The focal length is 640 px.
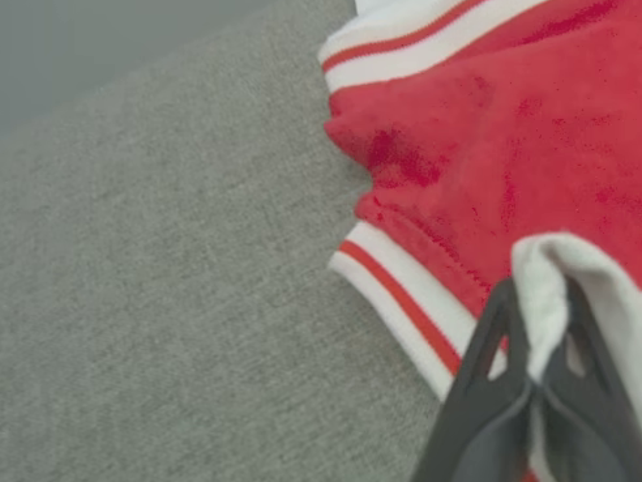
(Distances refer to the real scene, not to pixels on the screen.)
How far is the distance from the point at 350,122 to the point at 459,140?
3.0 centimetres

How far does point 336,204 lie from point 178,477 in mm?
73

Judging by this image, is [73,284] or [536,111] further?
[73,284]

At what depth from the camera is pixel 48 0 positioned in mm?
485

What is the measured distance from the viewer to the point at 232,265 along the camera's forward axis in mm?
173

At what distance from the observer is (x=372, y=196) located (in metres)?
0.152

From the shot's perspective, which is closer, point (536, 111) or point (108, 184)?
point (536, 111)

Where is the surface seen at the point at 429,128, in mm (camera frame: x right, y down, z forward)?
(26, -27, 152)

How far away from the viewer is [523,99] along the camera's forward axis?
0.474 feet

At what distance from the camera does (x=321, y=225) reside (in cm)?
16.9

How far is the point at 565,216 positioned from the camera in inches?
5.05

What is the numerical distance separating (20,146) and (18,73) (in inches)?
10.60

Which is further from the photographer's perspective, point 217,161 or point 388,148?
point 217,161

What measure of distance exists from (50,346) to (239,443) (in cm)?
6.8

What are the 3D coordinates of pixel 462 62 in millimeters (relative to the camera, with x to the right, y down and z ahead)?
(36, -46, 161)

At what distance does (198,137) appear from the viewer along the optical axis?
0.219 meters

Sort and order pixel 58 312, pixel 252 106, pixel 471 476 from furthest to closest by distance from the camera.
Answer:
pixel 252 106 > pixel 58 312 > pixel 471 476

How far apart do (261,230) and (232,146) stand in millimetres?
41

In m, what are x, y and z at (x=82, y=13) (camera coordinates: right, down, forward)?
(-0.155, -0.154, 0.494)

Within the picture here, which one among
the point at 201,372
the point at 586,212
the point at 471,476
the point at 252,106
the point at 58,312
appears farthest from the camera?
the point at 252,106

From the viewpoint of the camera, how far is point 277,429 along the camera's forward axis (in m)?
0.139

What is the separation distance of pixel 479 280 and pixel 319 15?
0.518 ft

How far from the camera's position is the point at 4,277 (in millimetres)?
213
